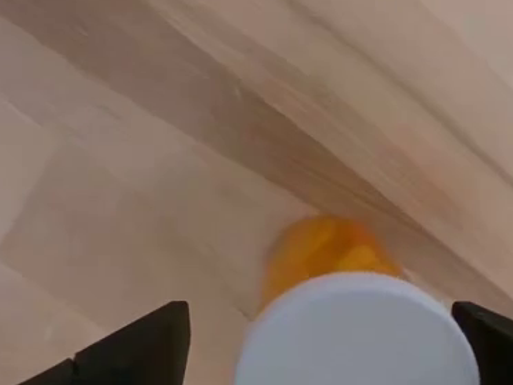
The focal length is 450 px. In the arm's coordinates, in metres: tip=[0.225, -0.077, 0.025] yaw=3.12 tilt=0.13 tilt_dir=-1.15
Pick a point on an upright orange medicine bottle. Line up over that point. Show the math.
Upright orange medicine bottle: at (349, 356)
Going straight down, the gripper lands at: (326, 317)
Error right in the image ≈ 0.002 m
Error up in the image ≈ 0.006 m, ignoring height (the point only appears below the landing spot because of the viewpoint)
Image right, in the arm's axes = (cos(yaw), sin(yaw)) = (cos(3.12), sin(3.12)) = (-1.000, 0.022)
Image up, in the arm's axes = (-sin(yaw), cos(yaw)) = (-0.022, -1.000)
Move = error right × image right + error up × image up = 0.002 × (-1.000, 0.022) + 0.006 × (-0.022, -1.000) = (-0.002, -0.006) m
New position = tip + move = (0.225, -0.077) + (-0.002, -0.006) = (0.223, -0.083) m
Distance to move = √((-0.002)² + (-0.006)²) = 0.006 m
Lined up before moving (within 0.02 m)? 0.006 < 0.02, so yes
